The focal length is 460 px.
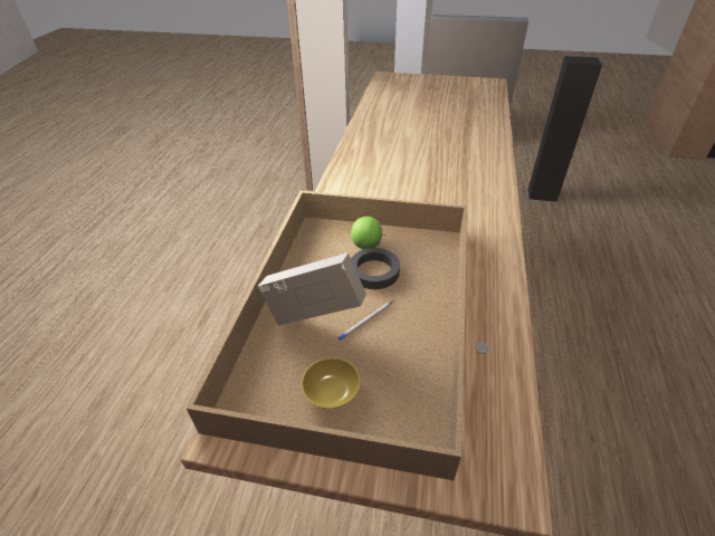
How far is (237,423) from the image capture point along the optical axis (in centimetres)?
67.5

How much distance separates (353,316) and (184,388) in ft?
3.440

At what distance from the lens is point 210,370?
2.372ft

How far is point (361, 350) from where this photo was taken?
2.749 feet

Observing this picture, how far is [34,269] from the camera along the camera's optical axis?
7.110 feet

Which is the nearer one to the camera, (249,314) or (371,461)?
(371,461)

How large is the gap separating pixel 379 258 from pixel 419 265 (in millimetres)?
90

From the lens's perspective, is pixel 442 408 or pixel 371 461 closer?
pixel 371 461

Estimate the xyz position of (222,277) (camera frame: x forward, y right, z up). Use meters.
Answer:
(2.108, -0.622, -0.044)

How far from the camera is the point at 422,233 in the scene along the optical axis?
1092 millimetres

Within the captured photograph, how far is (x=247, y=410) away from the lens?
2.459ft

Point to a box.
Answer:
(313, 289)

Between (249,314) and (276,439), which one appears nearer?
(276,439)

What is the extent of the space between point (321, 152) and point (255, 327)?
139.9cm

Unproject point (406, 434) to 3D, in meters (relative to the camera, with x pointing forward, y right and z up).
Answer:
(0.714, 0.076, -0.261)

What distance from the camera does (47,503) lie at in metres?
1.376

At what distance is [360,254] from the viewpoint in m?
1.003

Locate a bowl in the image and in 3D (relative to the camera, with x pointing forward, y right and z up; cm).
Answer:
[330, 382], at (78.2, -4.7, -19.6)

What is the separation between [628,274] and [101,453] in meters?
2.234
